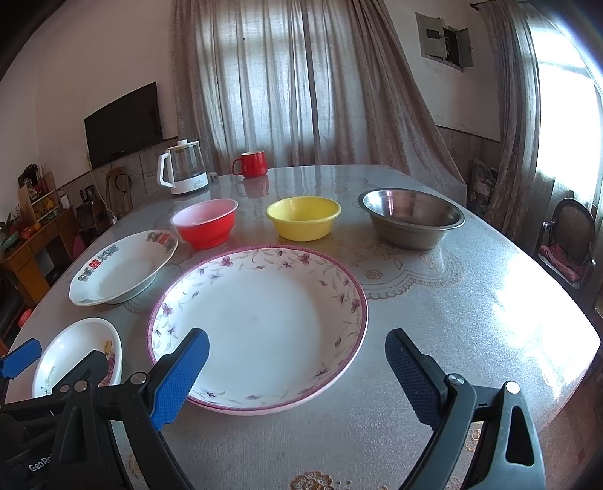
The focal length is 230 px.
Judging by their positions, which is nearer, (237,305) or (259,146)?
(237,305)

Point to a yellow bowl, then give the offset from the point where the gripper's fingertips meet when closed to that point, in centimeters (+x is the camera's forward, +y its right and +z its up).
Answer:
[302,222], offset (18.3, 0.8, 9.2)

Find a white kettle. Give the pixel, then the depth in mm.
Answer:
(183, 170), 635 mm

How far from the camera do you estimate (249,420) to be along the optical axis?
137 millimetres

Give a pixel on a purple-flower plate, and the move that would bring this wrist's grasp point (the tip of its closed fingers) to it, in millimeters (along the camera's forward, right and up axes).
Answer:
(259, 324), offset (82, -36, -21)

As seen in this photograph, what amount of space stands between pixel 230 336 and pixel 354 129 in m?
1.839

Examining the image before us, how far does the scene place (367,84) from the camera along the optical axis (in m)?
1.345

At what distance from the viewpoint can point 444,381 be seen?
2.43 inches

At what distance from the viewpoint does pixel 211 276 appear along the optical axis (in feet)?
0.869

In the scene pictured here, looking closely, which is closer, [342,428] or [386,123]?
[342,428]

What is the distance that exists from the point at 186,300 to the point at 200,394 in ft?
0.407

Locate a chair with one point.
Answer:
(569, 245)

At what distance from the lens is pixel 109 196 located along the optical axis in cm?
175.3

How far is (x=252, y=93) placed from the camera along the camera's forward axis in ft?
4.742

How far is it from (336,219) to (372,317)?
233 mm

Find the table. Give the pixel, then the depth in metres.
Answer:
[470,320], 0.191 metres

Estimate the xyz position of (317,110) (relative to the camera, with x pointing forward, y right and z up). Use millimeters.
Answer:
(1545, 166, 1215)

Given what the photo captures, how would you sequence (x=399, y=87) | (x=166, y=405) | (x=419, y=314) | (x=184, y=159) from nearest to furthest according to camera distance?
(x=166, y=405), (x=419, y=314), (x=184, y=159), (x=399, y=87)

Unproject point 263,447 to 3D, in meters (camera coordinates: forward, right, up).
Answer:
(0.119, -0.022, -0.125)

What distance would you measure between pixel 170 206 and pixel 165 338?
1.737 feet

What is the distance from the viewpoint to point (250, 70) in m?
1.327

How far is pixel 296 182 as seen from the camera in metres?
0.649

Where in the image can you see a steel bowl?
(410, 222)
